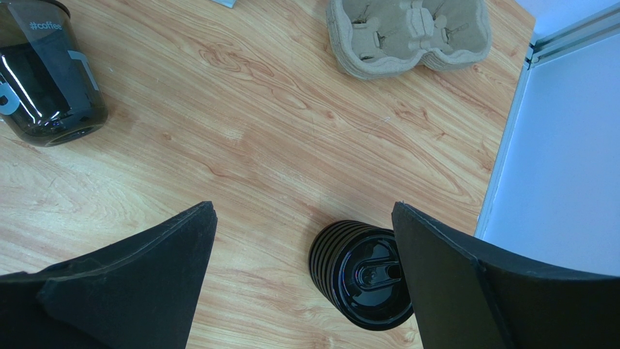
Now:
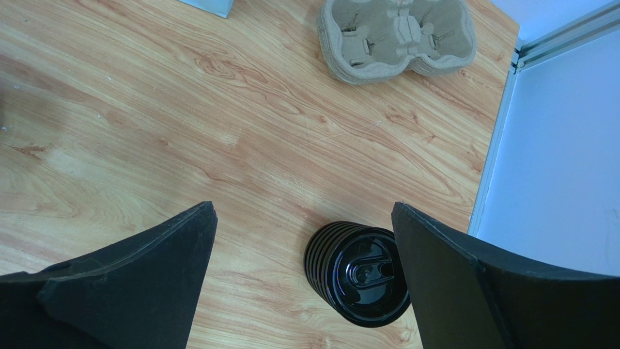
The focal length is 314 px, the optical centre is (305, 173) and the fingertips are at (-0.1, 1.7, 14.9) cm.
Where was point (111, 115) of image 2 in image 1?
[113, 108]
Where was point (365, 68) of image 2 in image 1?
[375, 62]
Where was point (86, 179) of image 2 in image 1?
[88, 174]
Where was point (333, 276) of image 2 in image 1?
[339, 276]
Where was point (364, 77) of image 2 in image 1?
[374, 72]
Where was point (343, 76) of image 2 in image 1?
[352, 71]
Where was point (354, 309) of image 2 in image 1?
[359, 310]
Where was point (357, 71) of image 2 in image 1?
[367, 65]
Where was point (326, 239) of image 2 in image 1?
[333, 239]
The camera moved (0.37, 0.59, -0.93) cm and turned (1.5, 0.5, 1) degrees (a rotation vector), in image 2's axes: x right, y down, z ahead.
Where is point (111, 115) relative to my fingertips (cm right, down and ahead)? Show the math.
Match in image 1: (113, 108)
Lens distortion: small
Without the rotation = (113, 108) rotated by (-1.5, -0.5, -1) degrees = (109, 120)
Shift in y = 120 - 115 = 5 px, too small to triangulate
Estimated depth ≈ 30.8 cm
Right of the camera ≈ -19.3 cm
Down from the camera ≈ -5.7 cm
Offset = (right, down, depth) - fingertips = (-19.3, -5.7, 30.8) - (-0.1, 1.7, 14.9) = (-19.2, -7.4, 15.9) cm
Would the fingertips close on that exact spot? no
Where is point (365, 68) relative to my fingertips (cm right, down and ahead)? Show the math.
Match in image 1: (375, 62)
Lens distortion: small
Without the rotation = (375, 62) rotated by (-1.5, -0.5, -1) degrees = (370, 70)
Shift in x = 370 - 365 = 5 px, too small to triangulate
Estimated depth ≈ 34.2 cm
Right of the camera = (x - centre x) × depth / focal length = (365 - 305) × 34.2 / 314 = 6.5 cm
Down from the camera = (y - centre y) × depth / focal length = (68 - 173) × 34.2 / 314 = -11.4 cm
Offset = (right, down, depth) - fingertips = (6.5, -11.4, 34.2) - (-0.1, 1.7, 14.9) = (6.6, -13.1, 19.3) cm
Would the fingertips close on that exact spot? no
